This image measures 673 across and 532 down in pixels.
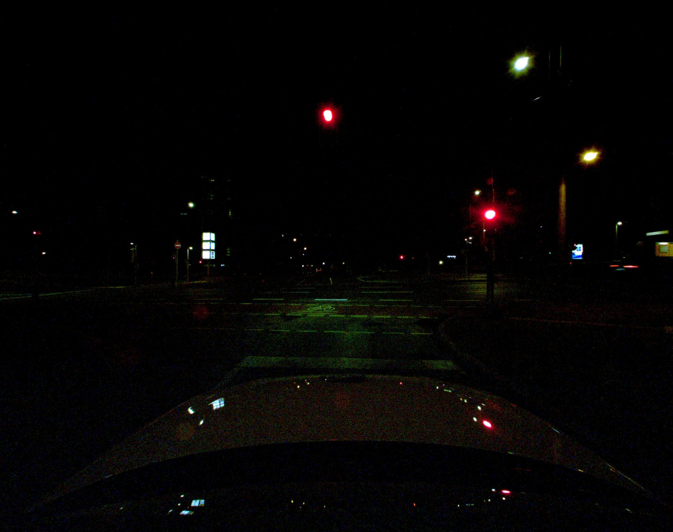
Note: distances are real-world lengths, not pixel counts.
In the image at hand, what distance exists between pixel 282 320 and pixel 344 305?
3729 mm

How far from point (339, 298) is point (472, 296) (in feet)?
21.7

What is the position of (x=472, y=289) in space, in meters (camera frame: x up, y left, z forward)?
(-1.38, -8.06, 17.23)

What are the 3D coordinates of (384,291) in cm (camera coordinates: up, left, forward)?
(-147, -287, 1719)

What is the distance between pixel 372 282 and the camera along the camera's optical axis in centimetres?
2470

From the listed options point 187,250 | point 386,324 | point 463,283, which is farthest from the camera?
point 187,250

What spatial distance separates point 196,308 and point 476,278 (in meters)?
22.2

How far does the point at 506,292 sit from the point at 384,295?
262 inches

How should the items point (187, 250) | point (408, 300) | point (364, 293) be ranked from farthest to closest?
point (187, 250)
point (364, 293)
point (408, 300)

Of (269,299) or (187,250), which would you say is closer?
(269,299)

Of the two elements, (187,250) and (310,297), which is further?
(187,250)

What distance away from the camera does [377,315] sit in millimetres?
9180

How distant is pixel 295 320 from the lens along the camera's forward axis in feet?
27.5

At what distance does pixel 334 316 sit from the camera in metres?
8.97

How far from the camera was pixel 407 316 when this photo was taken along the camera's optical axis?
29.6 feet

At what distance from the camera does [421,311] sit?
9977mm

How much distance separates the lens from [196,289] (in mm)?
21913

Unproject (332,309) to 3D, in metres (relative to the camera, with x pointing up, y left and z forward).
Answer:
(-1.53, 0.14, 10.38)

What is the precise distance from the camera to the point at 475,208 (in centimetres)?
4844

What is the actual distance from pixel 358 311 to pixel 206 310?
5355 millimetres

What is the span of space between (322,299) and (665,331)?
10519mm

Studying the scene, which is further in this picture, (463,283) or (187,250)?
(187,250)

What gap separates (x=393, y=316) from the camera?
9056mm
